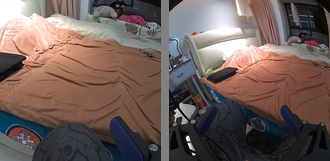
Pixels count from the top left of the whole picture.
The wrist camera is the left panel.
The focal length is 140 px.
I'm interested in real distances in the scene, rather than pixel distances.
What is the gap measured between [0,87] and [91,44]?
77.3 centimetres

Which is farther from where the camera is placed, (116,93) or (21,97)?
(116,93)

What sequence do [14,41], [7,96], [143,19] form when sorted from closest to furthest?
[7,96] → [14,41] → [143,19]

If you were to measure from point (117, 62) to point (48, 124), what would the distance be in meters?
0.60

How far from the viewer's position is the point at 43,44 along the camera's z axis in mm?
908

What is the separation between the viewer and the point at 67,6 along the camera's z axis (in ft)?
5.59

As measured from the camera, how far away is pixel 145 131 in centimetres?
37.9

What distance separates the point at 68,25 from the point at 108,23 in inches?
28.40

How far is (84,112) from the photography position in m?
0.43

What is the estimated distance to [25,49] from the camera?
0.80 m

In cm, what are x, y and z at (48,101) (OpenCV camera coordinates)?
(-10.2, 6.8, 44.1)

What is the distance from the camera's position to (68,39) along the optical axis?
1.13 m

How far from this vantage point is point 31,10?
1.50 m

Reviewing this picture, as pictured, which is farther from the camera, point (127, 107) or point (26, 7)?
point (26, 7)

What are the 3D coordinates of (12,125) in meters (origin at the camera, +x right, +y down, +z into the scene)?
(-0.233, 0.164, 0.436)

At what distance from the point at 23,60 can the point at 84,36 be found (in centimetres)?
73.9

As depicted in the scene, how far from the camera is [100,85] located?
593 millimetres
